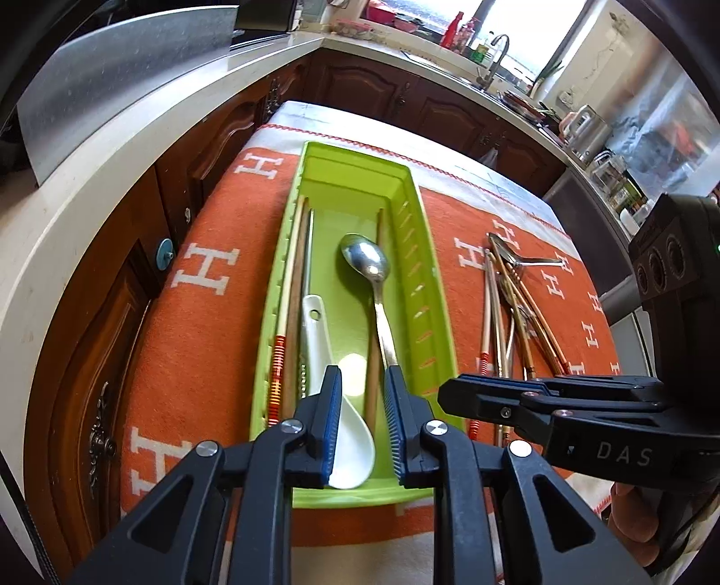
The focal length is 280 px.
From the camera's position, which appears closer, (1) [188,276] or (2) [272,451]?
(2) [272,451]

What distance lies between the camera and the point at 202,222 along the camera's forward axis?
21.1cm

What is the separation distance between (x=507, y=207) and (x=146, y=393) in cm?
54.3

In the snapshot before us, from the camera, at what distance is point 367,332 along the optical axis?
208 mm

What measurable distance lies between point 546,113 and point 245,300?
159.2 centimetres

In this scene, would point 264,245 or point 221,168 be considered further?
point 221,168

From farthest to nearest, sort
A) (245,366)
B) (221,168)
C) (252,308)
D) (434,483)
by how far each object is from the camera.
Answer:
(221,168)
(252,308)
(245,366)
(434,483)

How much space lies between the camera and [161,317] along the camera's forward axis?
16.1 cm

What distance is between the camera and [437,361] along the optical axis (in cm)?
17.6

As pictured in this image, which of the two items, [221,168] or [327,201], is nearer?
[327,201]

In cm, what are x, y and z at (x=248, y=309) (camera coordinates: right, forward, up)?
(-7.9, 18.8, -0.3)

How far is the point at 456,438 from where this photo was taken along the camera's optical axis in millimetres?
72

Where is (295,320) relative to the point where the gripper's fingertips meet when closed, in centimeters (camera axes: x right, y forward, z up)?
(-4.3, 6.0, 2.4)

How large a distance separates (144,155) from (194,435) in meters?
0.199

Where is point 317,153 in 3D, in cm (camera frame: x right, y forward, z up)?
(-4.2, 25.6, 15.9)

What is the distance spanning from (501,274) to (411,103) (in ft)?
2.716

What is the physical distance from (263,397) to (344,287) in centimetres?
11.7

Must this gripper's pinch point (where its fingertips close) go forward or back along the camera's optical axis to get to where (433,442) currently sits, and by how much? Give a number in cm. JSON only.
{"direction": "back", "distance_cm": 5.8}

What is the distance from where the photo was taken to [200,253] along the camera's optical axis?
0.194 m

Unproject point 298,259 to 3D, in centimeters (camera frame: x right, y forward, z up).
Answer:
(-4.8, 21.6, 3.7)

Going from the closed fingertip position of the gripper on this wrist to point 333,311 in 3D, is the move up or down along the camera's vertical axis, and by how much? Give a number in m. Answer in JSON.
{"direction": "up", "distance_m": 0.030}

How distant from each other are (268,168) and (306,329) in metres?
0.205

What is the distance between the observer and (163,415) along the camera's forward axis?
132 mm

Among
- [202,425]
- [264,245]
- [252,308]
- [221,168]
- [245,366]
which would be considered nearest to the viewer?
[202,425]

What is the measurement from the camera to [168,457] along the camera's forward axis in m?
0.120

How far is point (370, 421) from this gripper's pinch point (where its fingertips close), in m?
0.062

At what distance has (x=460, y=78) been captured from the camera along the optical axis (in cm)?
91.3
